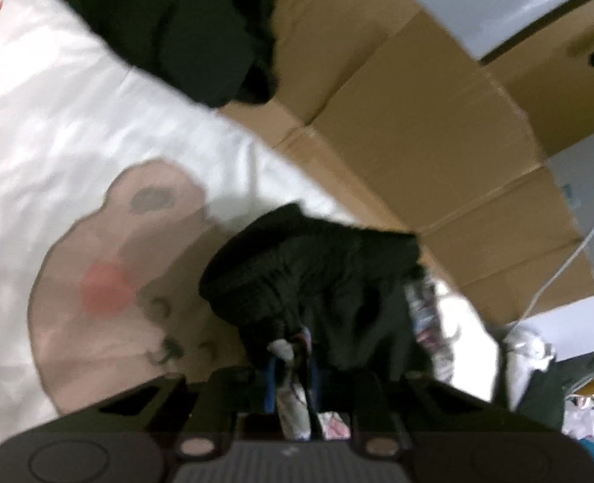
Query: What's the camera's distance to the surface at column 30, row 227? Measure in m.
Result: 0.152
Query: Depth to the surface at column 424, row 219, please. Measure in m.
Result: 0.398
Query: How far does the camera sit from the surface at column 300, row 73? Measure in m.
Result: 0.350
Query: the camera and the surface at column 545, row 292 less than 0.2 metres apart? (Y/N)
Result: N.
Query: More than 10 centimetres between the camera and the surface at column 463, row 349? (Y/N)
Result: Y.
